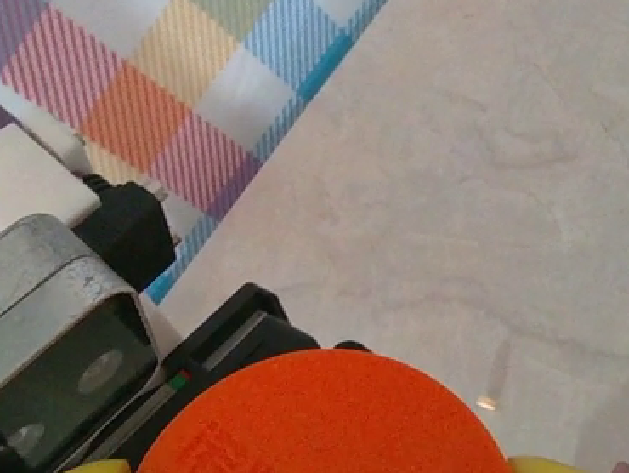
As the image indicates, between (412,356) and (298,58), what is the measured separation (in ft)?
1.38

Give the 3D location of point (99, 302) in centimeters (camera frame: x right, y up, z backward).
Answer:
(-3.4, -1.0, -10.3)

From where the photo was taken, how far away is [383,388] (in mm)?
86

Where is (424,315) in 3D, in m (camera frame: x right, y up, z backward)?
(0.076, -0.055, -0.466)

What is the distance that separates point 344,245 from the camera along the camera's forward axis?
559 mm

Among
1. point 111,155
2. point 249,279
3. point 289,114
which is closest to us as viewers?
point 249,279

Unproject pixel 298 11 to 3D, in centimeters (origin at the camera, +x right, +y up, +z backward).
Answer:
(-1.8, 24.6, -73.3)

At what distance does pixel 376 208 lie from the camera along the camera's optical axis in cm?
55.5

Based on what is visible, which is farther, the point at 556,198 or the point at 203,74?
the point at 203,74

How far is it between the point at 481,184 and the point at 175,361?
0.36 meters

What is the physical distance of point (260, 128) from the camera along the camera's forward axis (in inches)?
30.28

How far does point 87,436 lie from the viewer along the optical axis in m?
0.12

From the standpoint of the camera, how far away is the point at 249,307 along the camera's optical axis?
0.18 m

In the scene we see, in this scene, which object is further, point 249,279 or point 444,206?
point 249,279

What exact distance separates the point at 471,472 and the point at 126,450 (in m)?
0.09

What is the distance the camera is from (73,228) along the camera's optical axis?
0.397ft

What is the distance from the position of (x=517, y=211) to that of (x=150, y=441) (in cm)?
35.8

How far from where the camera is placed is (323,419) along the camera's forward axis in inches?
3.29

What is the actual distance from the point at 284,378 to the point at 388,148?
50.9 centimetres

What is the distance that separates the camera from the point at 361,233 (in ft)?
1.81

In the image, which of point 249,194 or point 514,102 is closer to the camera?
point 514,102

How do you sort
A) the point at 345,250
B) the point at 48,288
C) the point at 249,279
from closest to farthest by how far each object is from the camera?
the point at 48,288 < the point at 345,250 < the point at 249,279

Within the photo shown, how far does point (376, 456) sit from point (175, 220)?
2.324 feet
